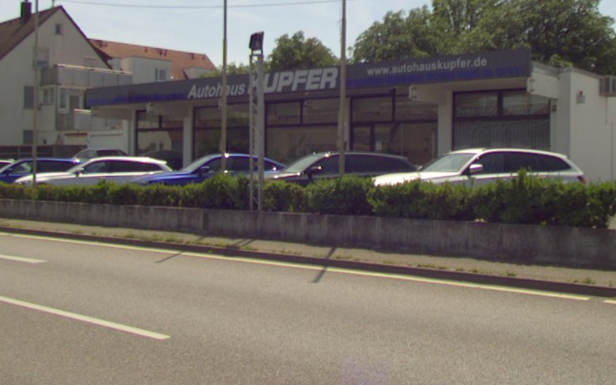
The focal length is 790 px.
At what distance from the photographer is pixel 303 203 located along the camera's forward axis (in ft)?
43.1

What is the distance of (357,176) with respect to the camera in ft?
40.5

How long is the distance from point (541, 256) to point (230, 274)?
3.97 metres

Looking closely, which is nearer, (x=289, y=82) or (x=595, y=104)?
(x=595, y=104)

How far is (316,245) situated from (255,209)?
6.24 ft

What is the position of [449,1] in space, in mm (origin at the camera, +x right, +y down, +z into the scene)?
(12689, -16529, 69786)

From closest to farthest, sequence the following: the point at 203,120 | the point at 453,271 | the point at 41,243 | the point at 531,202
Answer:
the point at 453,271
the point at 531,202
the point at 41,243
the point at 203,120

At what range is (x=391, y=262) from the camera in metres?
10.4

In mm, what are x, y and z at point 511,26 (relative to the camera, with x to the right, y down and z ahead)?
(11992, -9551, 46227)

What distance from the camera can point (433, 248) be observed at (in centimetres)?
1110

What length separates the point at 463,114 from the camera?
25.2 metres

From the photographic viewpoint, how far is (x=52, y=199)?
1828 centimetres

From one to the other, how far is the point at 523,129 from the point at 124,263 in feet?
63.8

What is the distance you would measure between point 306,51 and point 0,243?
152ft

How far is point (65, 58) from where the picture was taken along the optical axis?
173 feet

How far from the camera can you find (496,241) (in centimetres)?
1046

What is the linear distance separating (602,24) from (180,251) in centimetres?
3902

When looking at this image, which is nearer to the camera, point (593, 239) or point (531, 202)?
point (593, 239)

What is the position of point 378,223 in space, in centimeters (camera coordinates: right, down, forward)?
(105, 45, 1174)

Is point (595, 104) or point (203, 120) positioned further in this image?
point (203, 120)

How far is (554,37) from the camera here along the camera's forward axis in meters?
48.1

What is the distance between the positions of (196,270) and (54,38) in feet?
150

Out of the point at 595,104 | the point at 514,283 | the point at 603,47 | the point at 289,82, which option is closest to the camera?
the point at 514,283
